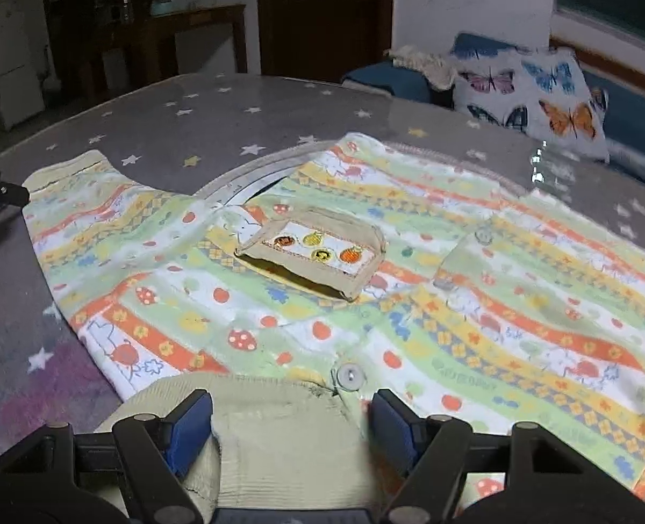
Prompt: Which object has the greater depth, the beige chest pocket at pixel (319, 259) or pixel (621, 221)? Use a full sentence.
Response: In terms of distance to the camera, between the beige chest pocket at pixel (319, 259) and pixel (621, 221) the larger belongs to pixel (621, 221).

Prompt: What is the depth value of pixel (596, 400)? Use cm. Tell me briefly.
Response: Pixel (596, 400) has a depth from the camera of 15.7cm.

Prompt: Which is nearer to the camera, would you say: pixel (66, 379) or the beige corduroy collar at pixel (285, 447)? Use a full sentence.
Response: Of pixel (66, 379) and the beige corduroy collar at pixel (285, 447), the lower depth value goes to the beige corduroy collar at pixel (285, 447).

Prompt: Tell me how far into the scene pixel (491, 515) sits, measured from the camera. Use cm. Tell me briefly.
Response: Looking through the camera, pixel (491, 515) is about 4.9cm away.

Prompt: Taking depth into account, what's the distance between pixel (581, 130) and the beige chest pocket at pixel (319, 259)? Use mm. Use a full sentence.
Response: The straight-line distance between pixel (581, 130) and the beige chest pocket at pixel (319, 259) is 1399mm.

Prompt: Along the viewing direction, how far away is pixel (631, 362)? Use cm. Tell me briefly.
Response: From the lens, pixel (631, 362) is about 16.8cm away.

